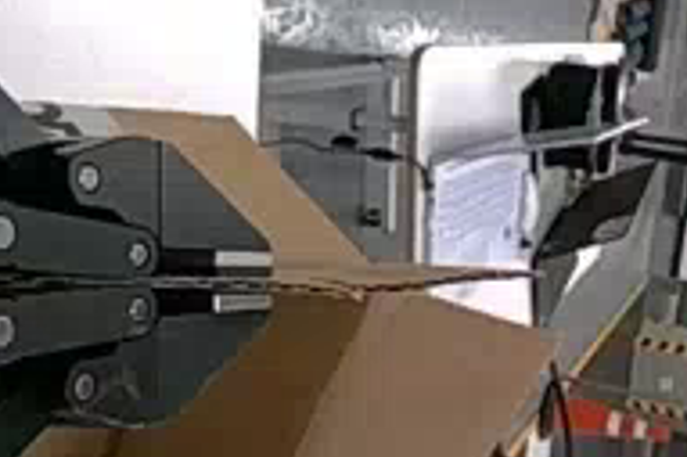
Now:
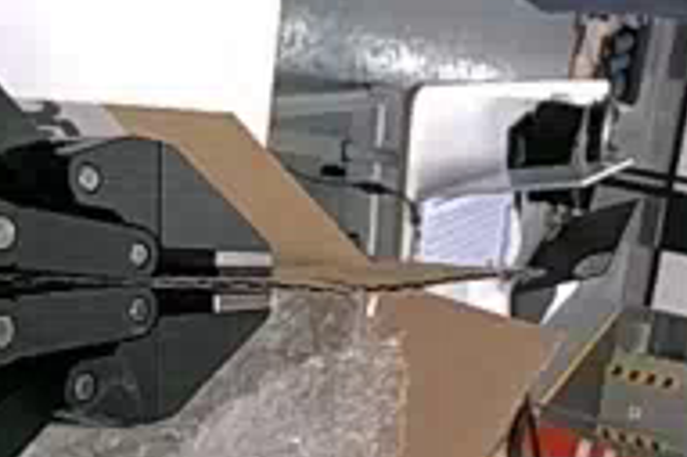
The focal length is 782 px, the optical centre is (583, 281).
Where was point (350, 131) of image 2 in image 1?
[364, 102]
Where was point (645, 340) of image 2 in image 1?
[674, 310]
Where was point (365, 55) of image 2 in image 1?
[377, 30]
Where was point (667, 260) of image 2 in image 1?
out of view
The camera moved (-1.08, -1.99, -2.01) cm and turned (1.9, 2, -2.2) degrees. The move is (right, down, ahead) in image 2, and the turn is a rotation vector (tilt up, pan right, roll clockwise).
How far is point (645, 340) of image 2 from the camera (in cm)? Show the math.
Match in image 1: (674, 310)
Lens distortion: small
With the camera's turn undone = (674, 310) rotated by (-1.9, -2, 2.2) degrees = (645, 339)
Disparity in y = 339 - 340 = -1 px, too small to triangulate
Depth by eye ≈ 1020.0 cm
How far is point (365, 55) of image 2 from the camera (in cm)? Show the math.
Match in image 1: (377, 30)
Lens distortion: small
With the camera's turn undone = (377, 30) rotated by (-1.9, -2, 2.2) degrees = (359, 48)
Disparity in y = 48 - 55 = -7 px, too small to triangulate
Depth by eye ≈ 249.4 cm
